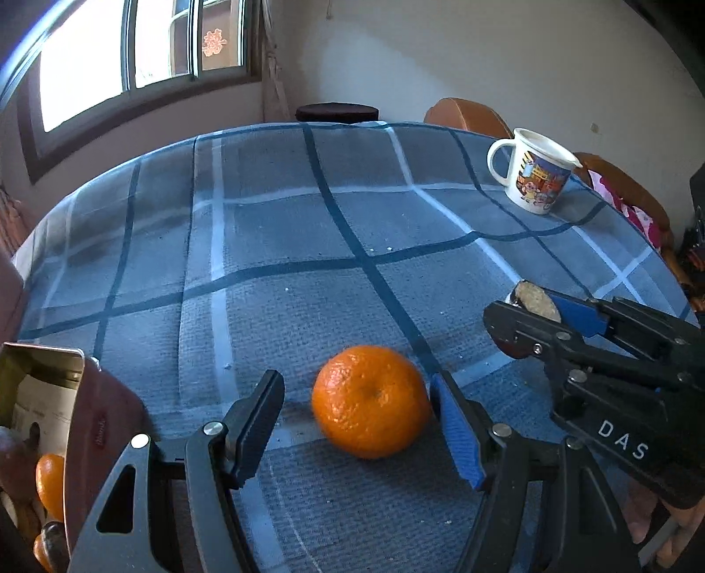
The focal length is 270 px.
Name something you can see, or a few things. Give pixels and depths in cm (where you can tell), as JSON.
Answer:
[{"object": "tin", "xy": [95, 423]}, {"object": "orange", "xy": [371, 400], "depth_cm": 9.1}]

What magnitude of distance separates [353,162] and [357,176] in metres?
0.019

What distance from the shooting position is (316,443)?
108 millimetres

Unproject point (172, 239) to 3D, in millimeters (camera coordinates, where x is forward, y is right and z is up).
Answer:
(191, -158, 56)

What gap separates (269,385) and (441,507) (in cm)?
9.3

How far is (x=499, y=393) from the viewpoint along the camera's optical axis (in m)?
0.129

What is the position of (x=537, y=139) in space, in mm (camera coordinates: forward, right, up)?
(261, 255, 229)

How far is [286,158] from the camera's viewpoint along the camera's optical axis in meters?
0.248

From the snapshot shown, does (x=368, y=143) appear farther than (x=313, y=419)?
Yes

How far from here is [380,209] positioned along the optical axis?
0.787 feet

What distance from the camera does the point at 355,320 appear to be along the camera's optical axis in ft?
0.507

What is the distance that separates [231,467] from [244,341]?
0.086 meters

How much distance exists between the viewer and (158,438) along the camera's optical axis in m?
0.096

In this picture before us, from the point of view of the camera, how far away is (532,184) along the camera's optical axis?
26.2 centimetres

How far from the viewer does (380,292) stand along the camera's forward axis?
171mm

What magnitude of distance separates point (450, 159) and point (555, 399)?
32.9cm

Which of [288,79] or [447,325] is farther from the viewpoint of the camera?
[288,79]

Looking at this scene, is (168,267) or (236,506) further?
(168,267)
